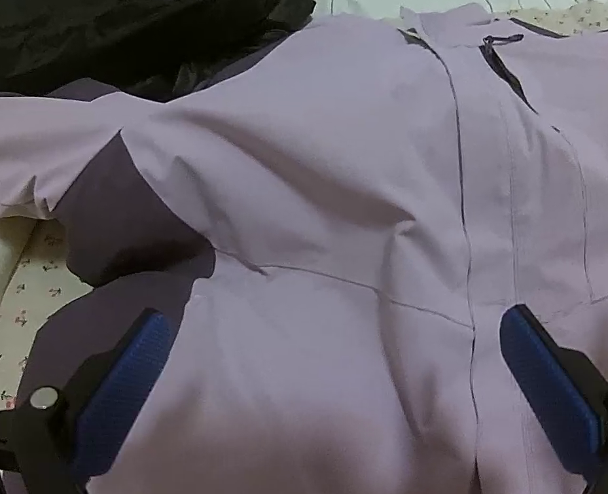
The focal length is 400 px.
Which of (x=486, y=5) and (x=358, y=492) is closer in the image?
(x=358, y=492)

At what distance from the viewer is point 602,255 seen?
0.594 ft

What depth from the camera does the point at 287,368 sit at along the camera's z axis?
0.20 metres

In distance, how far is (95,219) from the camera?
0.23 m

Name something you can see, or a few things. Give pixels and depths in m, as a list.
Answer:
- lilac jacket [365, 168]: 0.197 m

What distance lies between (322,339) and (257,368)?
0.125 ft

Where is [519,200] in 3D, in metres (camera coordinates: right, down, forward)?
(0.118, -0.023, 0.199)

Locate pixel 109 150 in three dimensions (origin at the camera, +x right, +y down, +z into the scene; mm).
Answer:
(-127, -59, 235)

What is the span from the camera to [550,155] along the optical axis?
0.19m

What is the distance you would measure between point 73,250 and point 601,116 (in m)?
0.37

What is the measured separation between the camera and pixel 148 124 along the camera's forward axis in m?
0.24

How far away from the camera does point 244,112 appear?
21.7 cm

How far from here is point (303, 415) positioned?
18.7 centimetres

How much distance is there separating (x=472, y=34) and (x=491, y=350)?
288 millimetres

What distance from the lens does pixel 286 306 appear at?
0.23m

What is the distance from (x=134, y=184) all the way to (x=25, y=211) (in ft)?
0.34

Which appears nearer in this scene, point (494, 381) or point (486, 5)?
point (494, 381)
